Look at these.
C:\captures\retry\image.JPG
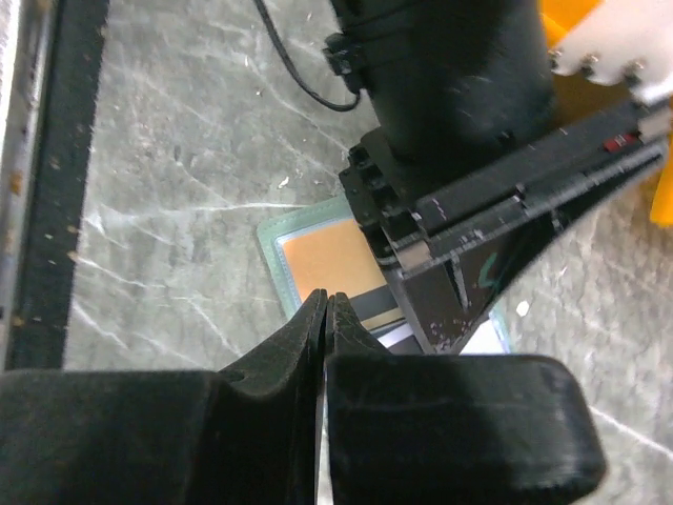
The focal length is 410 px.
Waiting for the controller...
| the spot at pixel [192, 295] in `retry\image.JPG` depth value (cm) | 19.6 |
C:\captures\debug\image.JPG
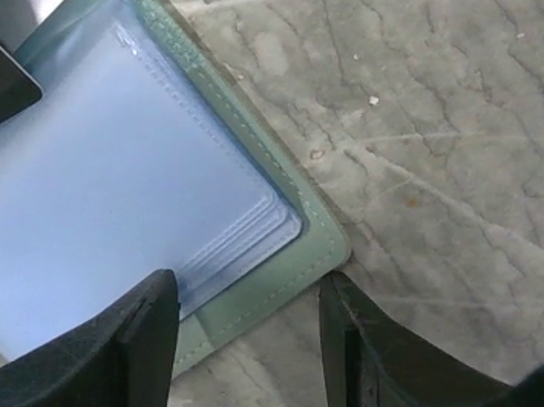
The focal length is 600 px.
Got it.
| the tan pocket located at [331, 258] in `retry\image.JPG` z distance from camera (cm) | 20.0 |
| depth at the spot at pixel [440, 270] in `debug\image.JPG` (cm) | 14.4 |
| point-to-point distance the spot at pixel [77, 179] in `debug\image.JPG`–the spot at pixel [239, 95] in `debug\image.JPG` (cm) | 4.5 |
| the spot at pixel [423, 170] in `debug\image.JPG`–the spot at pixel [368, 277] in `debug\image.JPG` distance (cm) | 3.0 |
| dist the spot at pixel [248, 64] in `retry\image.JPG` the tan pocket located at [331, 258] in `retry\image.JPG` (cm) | 10.1 |
